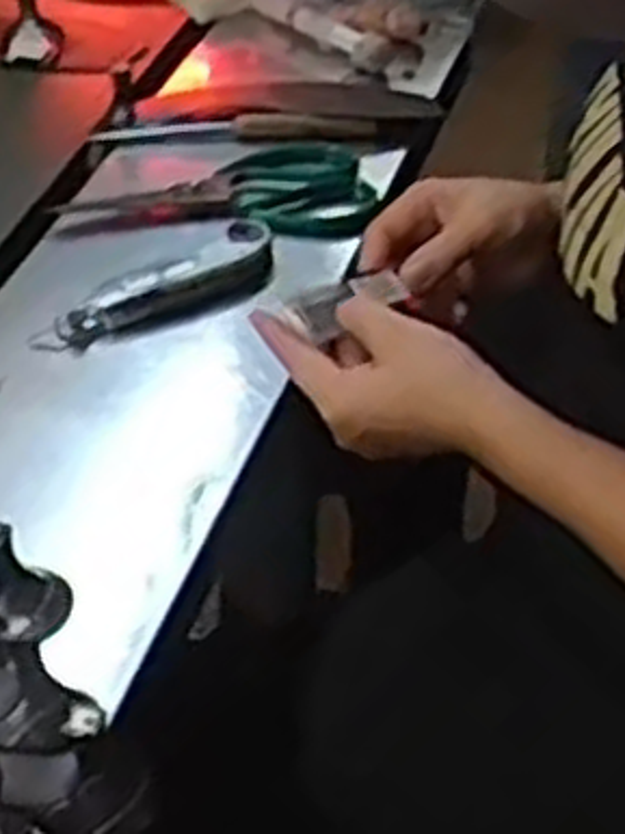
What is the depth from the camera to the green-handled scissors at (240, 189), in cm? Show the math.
Edges: (51, 210), (375, 210)
Real span across the view ≈ 21.5 cm
Apparent span = 375 - 51 = 324 px
Focal length ≈ 1530 px
Depth = focal length · real span / apparent span = 1530 · 21.5 / 324 = 101.5 cm
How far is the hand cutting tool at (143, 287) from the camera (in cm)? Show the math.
Edges: (37, 347), (272, 234)
Real span across the view ≈ 15.7 cm
Apparent span = √((272 - 37)² + (347 - 234)²) = 261 px
Depth = focal length · real span / apparent span = 1530 · 15.7 / 261 = 92.0 cm
